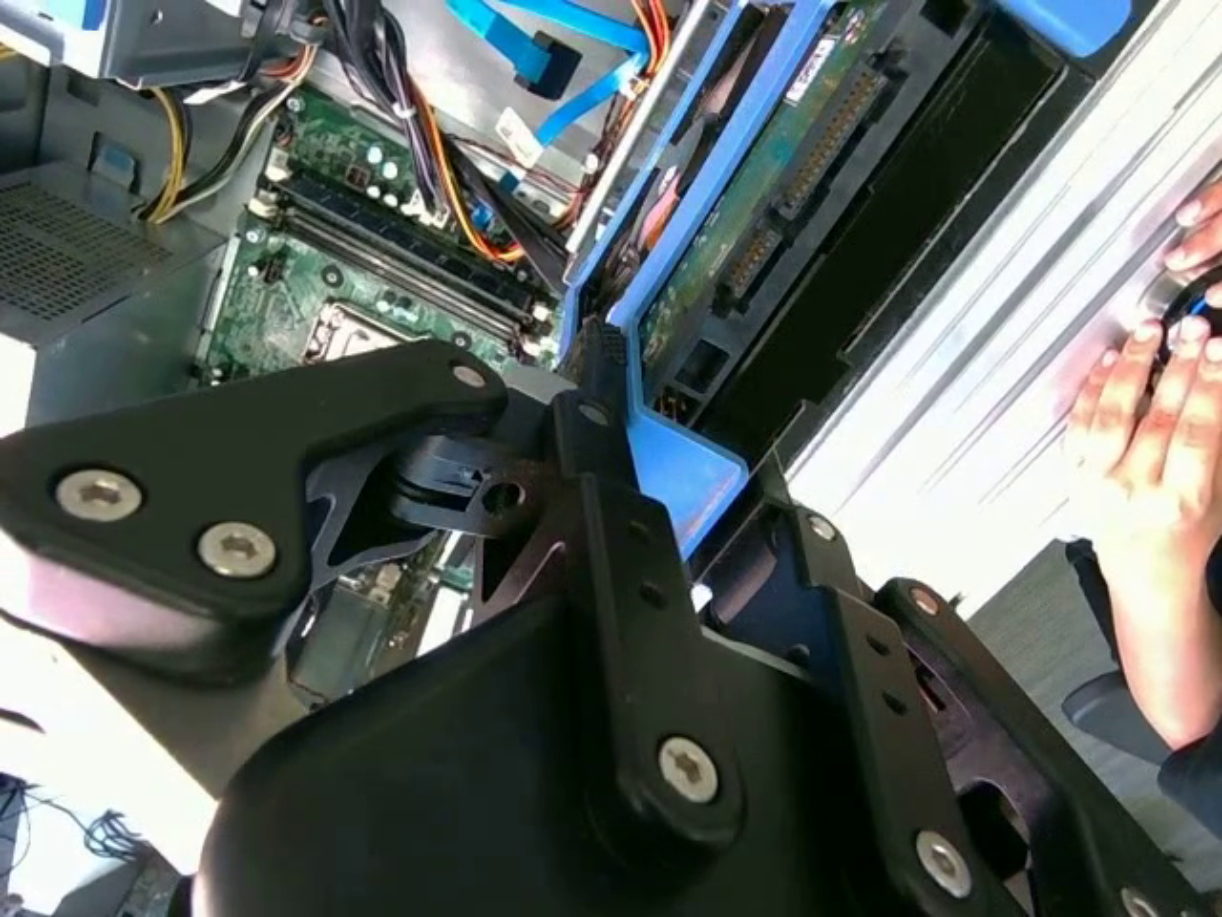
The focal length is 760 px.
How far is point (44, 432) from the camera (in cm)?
6.9
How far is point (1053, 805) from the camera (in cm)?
9.1
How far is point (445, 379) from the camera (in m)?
0.107
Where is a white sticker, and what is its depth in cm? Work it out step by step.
Location: (520, 138)
Edges: (502, 115), (535, 162)
Size in the image = √((535 − 502)² + (162 − 115)²) = 57 px
True size ≈ 2.6 cm
Depth = focal length × true size ÷ size in the image = 760 × 2.6 ÷ 57 = 34.7 cm
